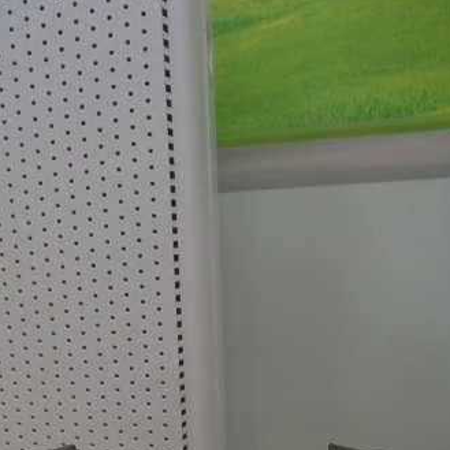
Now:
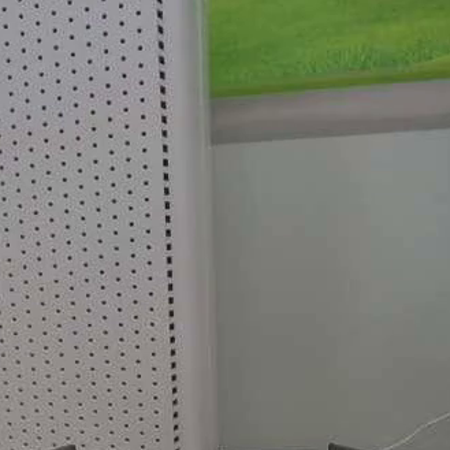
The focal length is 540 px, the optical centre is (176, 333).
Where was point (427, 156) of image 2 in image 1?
[432, 204]
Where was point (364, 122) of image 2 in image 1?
[369, 171]
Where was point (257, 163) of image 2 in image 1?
[264, 210]
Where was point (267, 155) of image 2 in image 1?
[273, 202]
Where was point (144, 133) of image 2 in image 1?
[155, 229]
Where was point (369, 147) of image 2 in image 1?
[375, 195]
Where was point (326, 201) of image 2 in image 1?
[332, 248]
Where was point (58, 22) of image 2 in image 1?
[71, 124]
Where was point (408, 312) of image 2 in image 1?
[413, 356]
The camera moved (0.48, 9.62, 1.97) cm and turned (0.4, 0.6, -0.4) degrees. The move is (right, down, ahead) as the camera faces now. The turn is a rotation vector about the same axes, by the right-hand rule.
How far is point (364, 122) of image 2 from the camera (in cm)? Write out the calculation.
Same point in image 1: (369, 171)
Lens distortion: small
With the camera's turn undone = (369, 171) rotated by (-0.4, -0.6, 0.4) degrees = (363, 177)
Disparity in y = 177 - 122 = 55 px
Pixels from centre = 177 - 333 = -156 px
Depth = (focal length · move down - pixels from centre · move ahead) / disparity = (540 · 9.62 - (-156) · 1.97) / 55 = (5194.8 - (-307.32)) / 55 = 5502.12 / 55 = 100.0 cm
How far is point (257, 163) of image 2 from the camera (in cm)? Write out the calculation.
Same point in image 1: (264, 210)
Lens distortion: small
With the camera's turn undone = (264, 210) rotated by (-0.4, -0.6, 0.4) degrees = (259, 215)
Disparity in y = 215 - 163 = 52 px
Pixels from centre = 215 - 333 = -118 px
Depth = (focal length · move down - pixels from centre · move ahead) / disparity = (540 · 9.62 - (-118) · 1.97) / 52 = (5194.8 - (-232.46)) / 52 = 5427.26 / 52 = 104.4 cm
